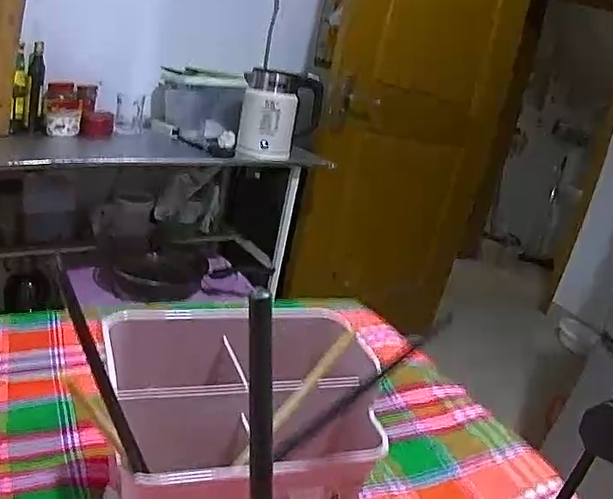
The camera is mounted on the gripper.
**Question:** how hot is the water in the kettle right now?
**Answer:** can't tell from a photo

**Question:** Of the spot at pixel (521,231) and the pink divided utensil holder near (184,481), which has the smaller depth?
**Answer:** It looks like the pink divided utensil holder near (184,481) is nearer.

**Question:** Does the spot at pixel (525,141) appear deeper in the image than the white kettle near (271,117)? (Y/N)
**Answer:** Y

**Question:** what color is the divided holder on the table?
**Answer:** pink

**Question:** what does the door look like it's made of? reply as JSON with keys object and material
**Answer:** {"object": "door", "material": "wood"}

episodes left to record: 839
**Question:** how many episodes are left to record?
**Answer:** 839 episodes

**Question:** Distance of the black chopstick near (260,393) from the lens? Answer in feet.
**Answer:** The camera is 0.3 feet from the black chopstick near (260,393).

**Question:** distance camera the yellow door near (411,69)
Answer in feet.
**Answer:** It's roughly 5.5 feet from the lens.

